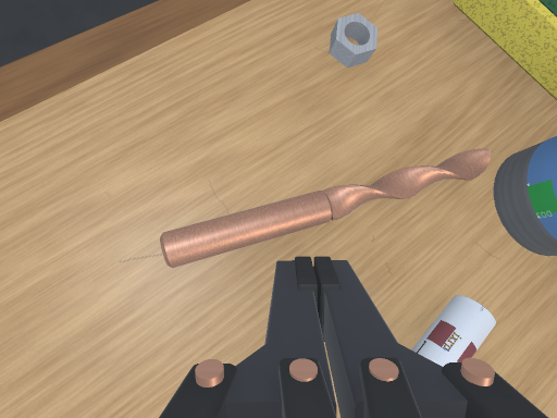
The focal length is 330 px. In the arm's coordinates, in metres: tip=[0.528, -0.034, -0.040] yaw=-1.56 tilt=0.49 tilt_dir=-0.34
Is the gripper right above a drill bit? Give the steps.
Drill bit: pixel (309, 209)
Where the gripper would land: (305, 280)
Error right in the image ≈ -0.002 m
Error up in the image ≈ 0.022 m
Image right, in the arm's axes = (cos(yaw), sin(yaw)) = (cos(-1.56), sin(-1.56)) = (0.011, -1.000)
Image up, in the arm's axes = (-sin(yaw), cos(yaw)) = (1.000, 0.011)
Move = error right × image right + error up × image up = -0.002 × (0.011, -1.000) + 0.022 × (1.000, 0.011) = (0.022, 0.002) m
Goal = tip + move = (0.528, -0.034) + (0.022, 0.002) = (0.550, -0.032) m
Distance to move = √(0.022² + 0.002²) = 0.022 m
Lined up (within 0.02 m)? 0.022 ≥ 0.02, so no
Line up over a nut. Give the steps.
Nut: pixel (357, 33)
Where the gripper would land: (305, 280)
Error right in the image ≈ 0.022 m
Error up in the image ≈ 0.096 m
Image right, in the arm's axes = (cos(yaw), sin(yaw)) = (cos(-1.56), sin(-1.56)) = (0.011, -1.000)
Image up, in the arm's axes = (-sin(yaw), cos(yaw)) = (1.000, 0.011)
Move = error right × image right + error up × image up = 0.022 × (0.011, -1.000) + 0.096 × (1.000, 0.011) = (0.096, -0.021) m
Goal = tip + move = (0.528, -0.034) + (0.096, -0.021) = (0.624, -0.055) m
Distance to move = √(0.096² + (-0.021)²) = 0.098 m
Lined up to begin with (within 0.02 m)? 0.098 ≥ 0.02, so no
